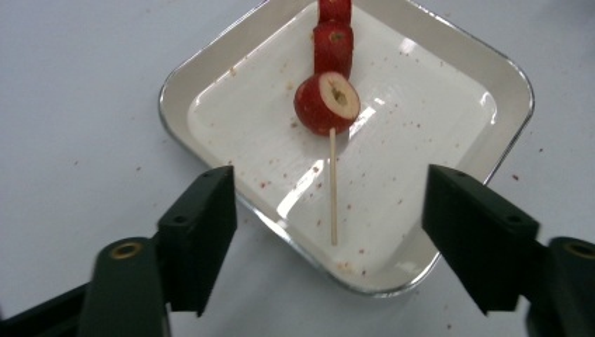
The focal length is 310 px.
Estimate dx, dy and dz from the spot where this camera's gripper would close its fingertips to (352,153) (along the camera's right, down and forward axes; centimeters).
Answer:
(1.9, -1.5, 4.2)

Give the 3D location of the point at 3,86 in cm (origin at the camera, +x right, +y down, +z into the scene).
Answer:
(-16.5, -4.6, 17.0)

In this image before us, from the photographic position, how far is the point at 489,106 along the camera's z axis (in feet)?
0.557

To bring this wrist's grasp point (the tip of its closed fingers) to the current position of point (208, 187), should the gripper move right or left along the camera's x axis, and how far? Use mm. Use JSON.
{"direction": "left", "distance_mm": 33}

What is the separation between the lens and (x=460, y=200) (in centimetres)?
8.0

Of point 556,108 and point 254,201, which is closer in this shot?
point 254,201

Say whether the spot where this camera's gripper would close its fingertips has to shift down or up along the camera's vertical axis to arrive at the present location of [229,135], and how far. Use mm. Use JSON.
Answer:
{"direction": "up", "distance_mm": 25}

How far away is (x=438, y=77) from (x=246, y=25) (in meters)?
0.114

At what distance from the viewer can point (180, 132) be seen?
0.481 ft

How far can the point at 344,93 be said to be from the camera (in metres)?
0.148

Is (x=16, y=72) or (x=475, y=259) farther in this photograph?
(x=16, y=72)

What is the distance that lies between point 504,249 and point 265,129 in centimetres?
11.9

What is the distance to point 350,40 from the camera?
16.2 cm

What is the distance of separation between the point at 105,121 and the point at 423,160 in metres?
0.169

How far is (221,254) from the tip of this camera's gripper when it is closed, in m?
0.046

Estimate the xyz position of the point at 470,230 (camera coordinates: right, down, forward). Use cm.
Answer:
(4.4, 1.6, 7.6)

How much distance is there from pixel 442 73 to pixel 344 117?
77 mm

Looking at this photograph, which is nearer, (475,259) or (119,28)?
(475,259)

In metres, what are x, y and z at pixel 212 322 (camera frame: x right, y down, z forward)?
(-0.036, 0.065, 0.128)

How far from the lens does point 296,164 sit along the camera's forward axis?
6.00 inches

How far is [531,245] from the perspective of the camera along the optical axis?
0.212 feet

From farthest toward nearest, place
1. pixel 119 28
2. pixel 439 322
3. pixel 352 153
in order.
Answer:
pixel 119 28, pixel 352 153, pixel 439 322

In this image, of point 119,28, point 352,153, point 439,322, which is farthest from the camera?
point 119,28

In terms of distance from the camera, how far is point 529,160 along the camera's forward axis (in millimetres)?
161

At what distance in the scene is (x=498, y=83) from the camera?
0.168m

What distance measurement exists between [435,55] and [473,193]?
0.134m

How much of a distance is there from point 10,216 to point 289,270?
134 mm
